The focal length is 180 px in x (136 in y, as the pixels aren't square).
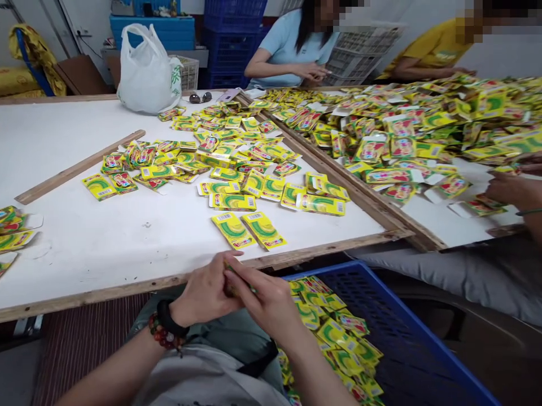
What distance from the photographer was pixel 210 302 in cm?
23.6

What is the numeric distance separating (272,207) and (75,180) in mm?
564

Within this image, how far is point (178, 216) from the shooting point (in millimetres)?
388

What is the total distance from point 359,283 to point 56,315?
4.193 feet

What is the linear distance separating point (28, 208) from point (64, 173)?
6.08 inches

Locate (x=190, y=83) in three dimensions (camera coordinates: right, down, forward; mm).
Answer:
(-754, -1606, 1619)

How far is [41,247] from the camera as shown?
0.700 feet

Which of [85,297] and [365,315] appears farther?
[365,315]

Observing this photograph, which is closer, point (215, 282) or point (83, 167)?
point (215, 282)

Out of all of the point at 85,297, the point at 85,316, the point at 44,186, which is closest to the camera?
the point at 85,297

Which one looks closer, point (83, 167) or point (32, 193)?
point (32, 193)

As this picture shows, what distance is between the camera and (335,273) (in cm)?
93.3

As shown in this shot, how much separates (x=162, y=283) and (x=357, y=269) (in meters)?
0.753

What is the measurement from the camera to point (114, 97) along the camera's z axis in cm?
66.7

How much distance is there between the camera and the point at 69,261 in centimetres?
22.8

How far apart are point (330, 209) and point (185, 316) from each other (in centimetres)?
47.0

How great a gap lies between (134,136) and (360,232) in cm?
80.0

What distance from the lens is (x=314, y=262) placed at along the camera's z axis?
1.039 meters

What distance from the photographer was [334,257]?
1.060m

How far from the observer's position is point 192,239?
36.6 cm

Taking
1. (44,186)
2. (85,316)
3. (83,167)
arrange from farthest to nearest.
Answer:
(85,316)
(83,167)
(44,186)

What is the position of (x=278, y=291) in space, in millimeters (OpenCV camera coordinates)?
(7, 135, 226)

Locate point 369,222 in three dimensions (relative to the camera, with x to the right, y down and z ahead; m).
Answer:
(0.231, 0.068, 0.618)
